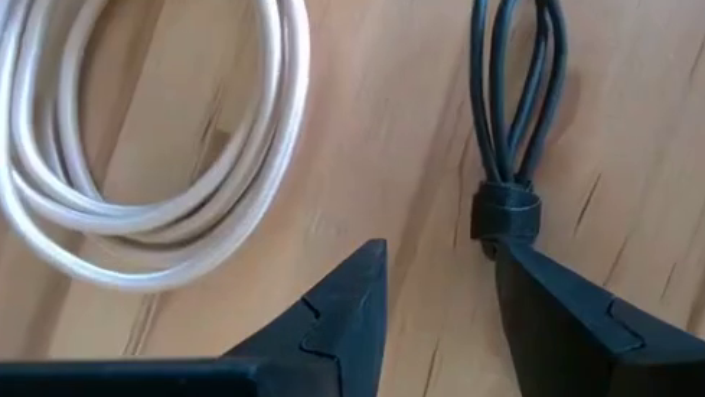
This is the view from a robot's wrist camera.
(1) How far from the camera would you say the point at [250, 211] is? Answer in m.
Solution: 0.158 m
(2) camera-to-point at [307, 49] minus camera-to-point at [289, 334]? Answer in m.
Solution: 0.084 m
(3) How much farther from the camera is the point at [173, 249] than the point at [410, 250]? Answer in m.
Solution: 0.035 m
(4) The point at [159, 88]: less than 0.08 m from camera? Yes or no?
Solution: No
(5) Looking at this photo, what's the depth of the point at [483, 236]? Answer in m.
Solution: 0.125 m
